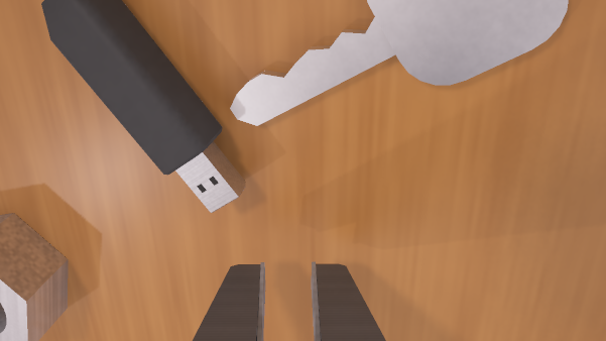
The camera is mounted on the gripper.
Operator: Quick one: fingertip distance to the plug seen at (140, 87)?
A) 0.025 meters
B) 0.048 meters
Robot: B) 0.048 meters
Operator: Give the horizontal offset in the image from the fingertips to the nut seen at (12, 278).
A) left by 0.067 meters
B) right by 0.067 meters
Robot: A) left by 0.067 meters
Operator: On which side, left or right, of the fingers is the key seen at (420, 36)?
A) left
B) right
Robot: B) right
Operator: Can you tell me the distance from the gripper's fingers to the spot at (77, 285)?
A) 0.040 meters
B) 0.069 meters
Robot: B) 0.069 meters
